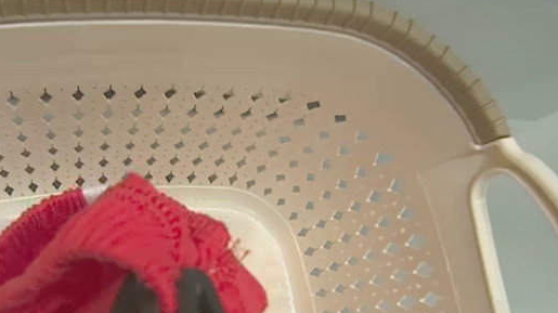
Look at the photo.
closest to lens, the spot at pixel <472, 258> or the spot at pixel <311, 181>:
the spot at pixel <472, 258>
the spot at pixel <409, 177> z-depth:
0.193 m
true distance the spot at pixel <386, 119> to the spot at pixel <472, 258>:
0.052 m
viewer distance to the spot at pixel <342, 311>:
0.229 m
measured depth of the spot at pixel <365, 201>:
0.211 m
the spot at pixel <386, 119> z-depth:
0.192 m
